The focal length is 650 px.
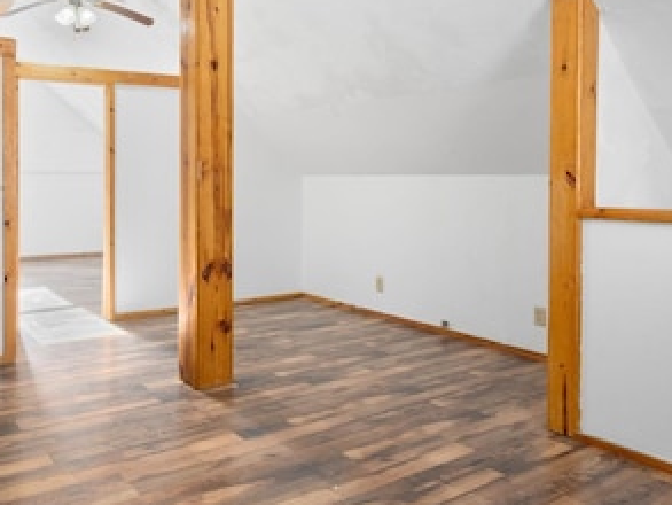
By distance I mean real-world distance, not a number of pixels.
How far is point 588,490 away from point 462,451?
0.45 metres

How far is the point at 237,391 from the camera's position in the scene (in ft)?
11.0

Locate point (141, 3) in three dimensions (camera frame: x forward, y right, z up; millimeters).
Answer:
(4975, -1620, 2065)

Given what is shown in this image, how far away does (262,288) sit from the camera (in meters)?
5.51

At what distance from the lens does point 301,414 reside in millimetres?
3085

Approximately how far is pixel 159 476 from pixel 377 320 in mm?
2828

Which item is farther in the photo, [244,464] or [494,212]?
[494,212]

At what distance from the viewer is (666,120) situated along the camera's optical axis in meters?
3.24

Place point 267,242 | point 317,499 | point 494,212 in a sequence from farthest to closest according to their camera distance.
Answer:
1. point 267,242
2. point 494,212
3. point 317,499

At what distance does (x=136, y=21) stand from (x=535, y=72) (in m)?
2.87

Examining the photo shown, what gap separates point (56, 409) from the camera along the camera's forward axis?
9.62 feet

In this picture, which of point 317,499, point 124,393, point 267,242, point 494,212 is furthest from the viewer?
point 267,242

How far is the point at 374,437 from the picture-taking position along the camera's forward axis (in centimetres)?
290

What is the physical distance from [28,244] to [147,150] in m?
4.10

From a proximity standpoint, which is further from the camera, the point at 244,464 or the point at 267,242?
the point at 267,242

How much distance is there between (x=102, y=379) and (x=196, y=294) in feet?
2.28

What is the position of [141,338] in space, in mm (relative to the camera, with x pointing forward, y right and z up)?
(4245, -1314, -567)

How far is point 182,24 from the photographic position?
3.26 meters

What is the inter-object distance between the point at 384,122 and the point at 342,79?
418 mm

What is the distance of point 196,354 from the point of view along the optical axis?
3.30m

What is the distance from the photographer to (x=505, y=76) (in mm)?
3498

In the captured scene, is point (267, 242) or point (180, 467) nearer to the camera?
point (180, 467)

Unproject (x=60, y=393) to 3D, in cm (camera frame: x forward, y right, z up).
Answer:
(314, -138, -70)
